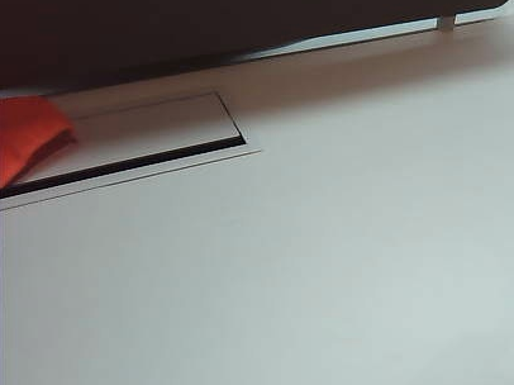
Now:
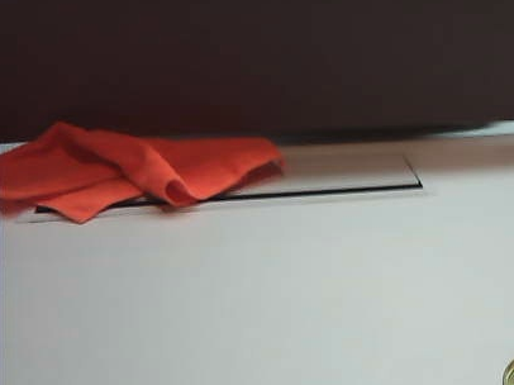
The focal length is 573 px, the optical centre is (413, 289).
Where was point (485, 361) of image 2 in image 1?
[328, 380]
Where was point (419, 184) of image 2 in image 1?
[240, 137]
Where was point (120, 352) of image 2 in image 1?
out of view
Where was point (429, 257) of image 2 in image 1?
[261, 250]
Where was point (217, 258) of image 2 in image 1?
[17, 290]
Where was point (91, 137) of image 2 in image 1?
out of view
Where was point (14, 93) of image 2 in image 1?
out of view
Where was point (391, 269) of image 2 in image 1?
[222, 273]
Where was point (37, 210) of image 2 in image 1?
out of view
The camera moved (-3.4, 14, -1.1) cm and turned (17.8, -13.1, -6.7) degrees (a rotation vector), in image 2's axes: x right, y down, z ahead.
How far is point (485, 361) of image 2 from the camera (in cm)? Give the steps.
In image 1: (328, 380)
Lens distortion: small
With the camera's turn undone = (328, 380) rotated by (-17.8, 13.1, 6.7) degrees = (436, 573)
Disparity in y = 573 - 361 = 212 px
Pixels from centre = 573 - 289 = 284 px
Depth = (focal length * move down - pixels from centre * move ahead) / disparity = (573 * 14 - 284 * (-1.1)) / 212 = (8022 - (-312.4)) / 212 = 8334.4 / 212 = 39.3 cm
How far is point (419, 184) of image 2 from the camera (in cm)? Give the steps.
In image 1: (240, 137)
Lens distortion: small
With the camera's turn undone = (240, 137) rotated by (-17.8, 13.1, 6.7) degrees = (387, 311)
Disparity in y = 311 - 184 = 127 px
Pixels from centre = 311 - 289 = 22 px
Depth = (focal length * move down - pixels from centre * move ahead) / disparity = (573 * 14 - 22 * (-1.1)) / 127 = (8022 - (-24.2)) / 127 = 8046.2 / 127 = 63.4 cm
